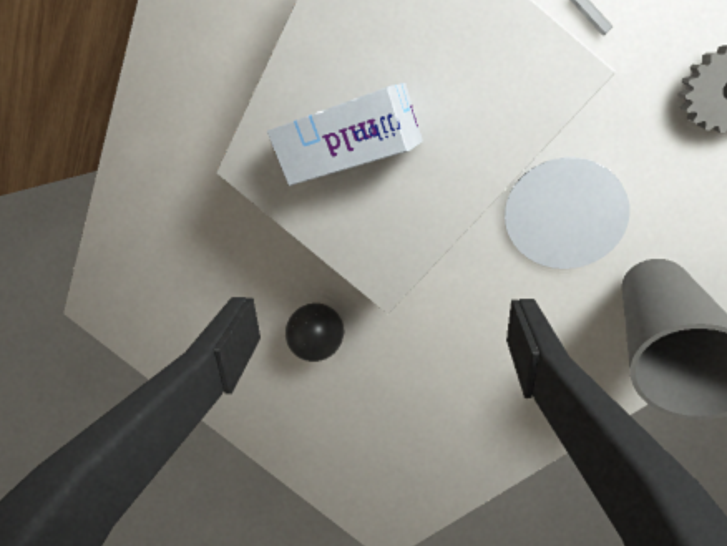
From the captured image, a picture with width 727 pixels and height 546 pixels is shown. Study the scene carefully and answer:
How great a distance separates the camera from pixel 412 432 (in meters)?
0.50

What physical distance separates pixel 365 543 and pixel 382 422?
24.6 cm

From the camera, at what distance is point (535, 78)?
0.705 ft

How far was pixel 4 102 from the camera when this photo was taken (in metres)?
0.64

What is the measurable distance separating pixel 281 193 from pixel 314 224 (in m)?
0.03

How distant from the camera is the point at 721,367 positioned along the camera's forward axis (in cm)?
26.1

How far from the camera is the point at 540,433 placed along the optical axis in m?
0.44

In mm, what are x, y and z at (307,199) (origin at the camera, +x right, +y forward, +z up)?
(-38, 300, 51)

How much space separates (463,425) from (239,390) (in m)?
0.29

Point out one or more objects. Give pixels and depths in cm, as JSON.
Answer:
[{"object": "cup", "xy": [689, 357], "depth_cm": 28.5}, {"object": "ball", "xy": [314, 332], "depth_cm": 41.9}, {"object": "box", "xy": [347, 135], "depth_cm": 23.4}, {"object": "coaster", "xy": [566, 213], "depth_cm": 32.7}]

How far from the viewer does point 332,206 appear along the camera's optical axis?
0.29 m

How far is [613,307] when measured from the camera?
0.35 m

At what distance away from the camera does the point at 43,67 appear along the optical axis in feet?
2.12

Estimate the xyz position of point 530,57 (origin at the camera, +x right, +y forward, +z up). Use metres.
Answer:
(0.087, 0.211, 0.112)

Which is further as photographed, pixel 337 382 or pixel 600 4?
pixel 337 382

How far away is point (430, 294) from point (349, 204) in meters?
0.16
